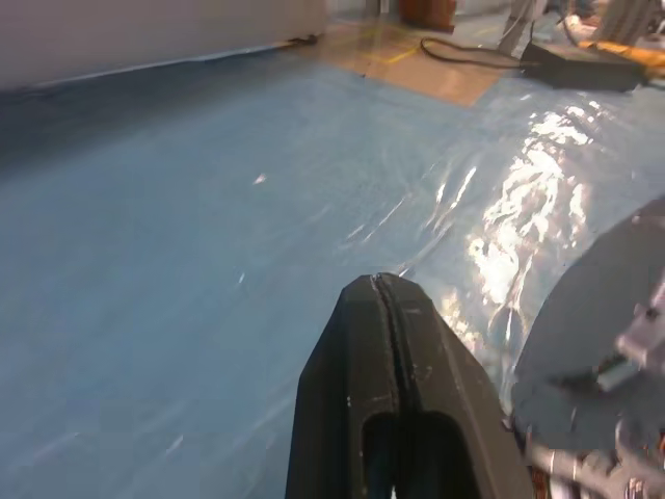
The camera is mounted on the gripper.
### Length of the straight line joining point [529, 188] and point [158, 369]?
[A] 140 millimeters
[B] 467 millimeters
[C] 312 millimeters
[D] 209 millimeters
C

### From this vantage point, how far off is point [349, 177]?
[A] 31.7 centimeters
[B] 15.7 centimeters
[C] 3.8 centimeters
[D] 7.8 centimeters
A

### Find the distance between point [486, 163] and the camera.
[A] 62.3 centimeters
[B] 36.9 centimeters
B

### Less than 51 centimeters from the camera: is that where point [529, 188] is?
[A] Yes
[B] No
A

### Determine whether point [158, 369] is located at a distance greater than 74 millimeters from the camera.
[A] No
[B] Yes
B

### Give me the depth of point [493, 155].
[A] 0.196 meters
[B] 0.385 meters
B

